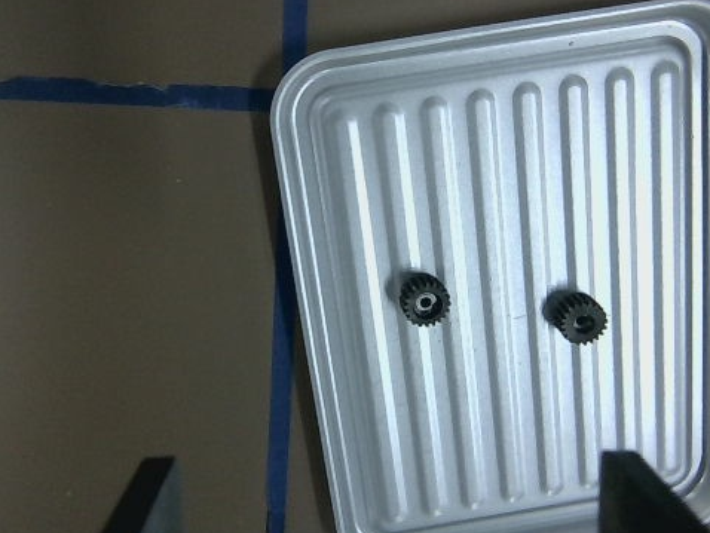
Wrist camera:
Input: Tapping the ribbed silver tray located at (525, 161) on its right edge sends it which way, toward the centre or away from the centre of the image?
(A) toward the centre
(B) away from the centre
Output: A
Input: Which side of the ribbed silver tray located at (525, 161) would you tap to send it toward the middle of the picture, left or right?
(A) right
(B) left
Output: A
